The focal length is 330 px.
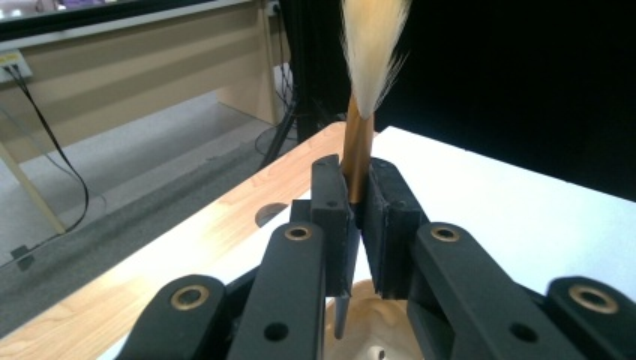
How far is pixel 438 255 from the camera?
67 mm

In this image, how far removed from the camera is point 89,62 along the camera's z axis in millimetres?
1161

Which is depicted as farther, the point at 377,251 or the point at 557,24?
the point at 557,24

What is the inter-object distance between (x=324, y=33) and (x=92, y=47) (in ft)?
2.767

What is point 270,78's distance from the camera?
6.019ft

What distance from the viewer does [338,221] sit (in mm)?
81

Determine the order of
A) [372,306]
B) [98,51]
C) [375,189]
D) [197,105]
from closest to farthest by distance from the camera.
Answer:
1. [375,189]
2. [372,306]
3. [98,51]
4. [197,105]

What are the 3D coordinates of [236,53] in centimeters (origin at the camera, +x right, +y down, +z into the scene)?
(-41.4, -64.3, 164.6)

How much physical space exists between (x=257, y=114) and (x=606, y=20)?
5.702ft

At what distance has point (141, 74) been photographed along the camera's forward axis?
1322 millimetres

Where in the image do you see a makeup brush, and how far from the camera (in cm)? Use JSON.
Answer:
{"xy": [359, 147], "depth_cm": 9.6}

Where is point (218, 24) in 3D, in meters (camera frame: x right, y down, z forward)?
(-0.463, -0.721, 1.504)

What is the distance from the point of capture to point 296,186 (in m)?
0.451

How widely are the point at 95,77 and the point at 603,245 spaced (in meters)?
1.483

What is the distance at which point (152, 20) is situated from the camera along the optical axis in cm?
125.4

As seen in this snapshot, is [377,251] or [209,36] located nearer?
[377,251]

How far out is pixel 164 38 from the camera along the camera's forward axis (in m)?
1.335

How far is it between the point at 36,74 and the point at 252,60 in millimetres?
939
